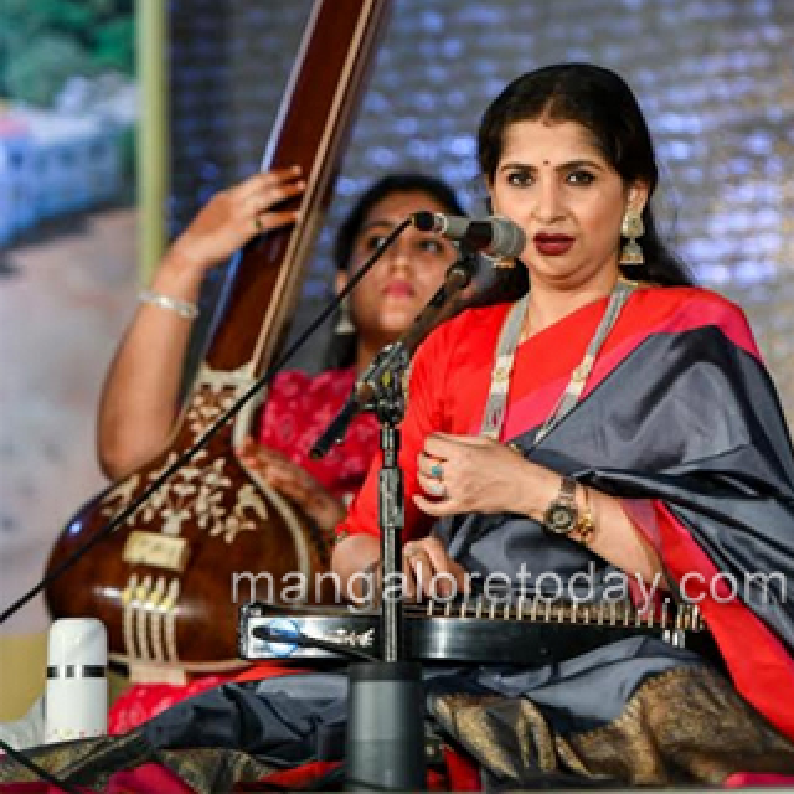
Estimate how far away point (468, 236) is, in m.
5.08
